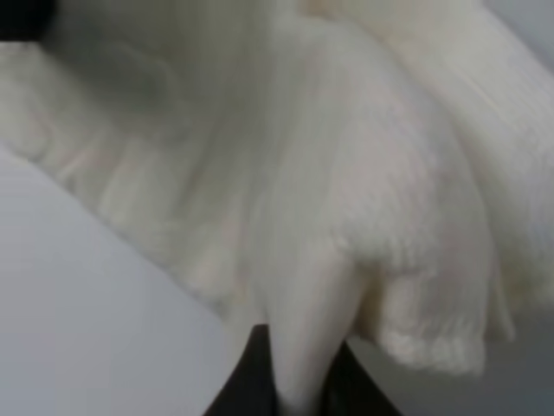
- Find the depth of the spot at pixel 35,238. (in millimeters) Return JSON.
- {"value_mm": 238}
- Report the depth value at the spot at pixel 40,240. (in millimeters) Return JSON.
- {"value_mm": 238}
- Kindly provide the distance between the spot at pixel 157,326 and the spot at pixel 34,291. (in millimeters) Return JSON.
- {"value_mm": 70}
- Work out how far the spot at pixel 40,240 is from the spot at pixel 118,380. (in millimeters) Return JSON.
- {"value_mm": 71}
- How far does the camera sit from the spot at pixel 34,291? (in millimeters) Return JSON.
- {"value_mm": 245}
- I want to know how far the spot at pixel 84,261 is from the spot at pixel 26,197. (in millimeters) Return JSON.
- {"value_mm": 41}
